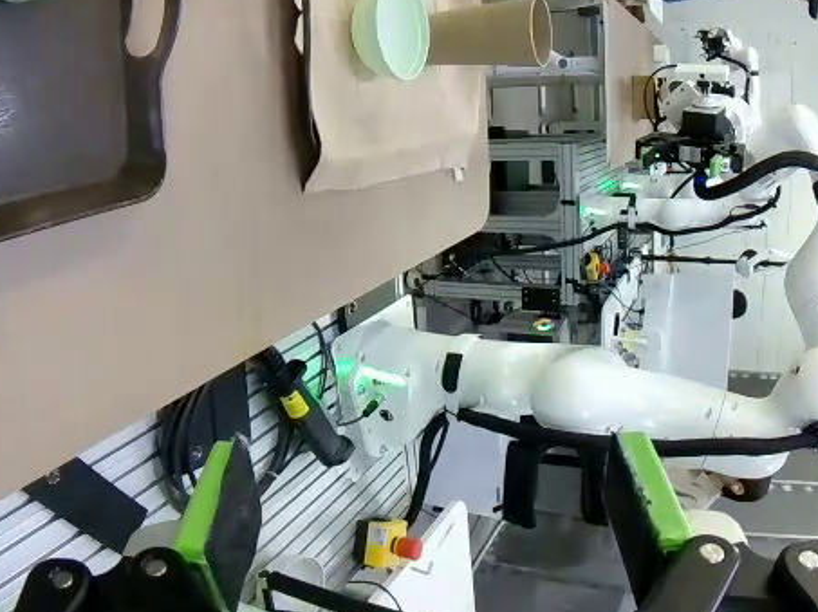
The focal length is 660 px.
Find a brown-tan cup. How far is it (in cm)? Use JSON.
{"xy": [499, 33], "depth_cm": 72.9}
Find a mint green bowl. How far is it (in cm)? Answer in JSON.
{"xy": [390, 15], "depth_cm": 64.9}
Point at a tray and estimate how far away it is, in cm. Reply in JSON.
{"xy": [37, 109], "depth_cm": 34.2}
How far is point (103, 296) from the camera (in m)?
0.41
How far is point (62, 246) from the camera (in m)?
0.38
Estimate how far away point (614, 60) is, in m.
2.20
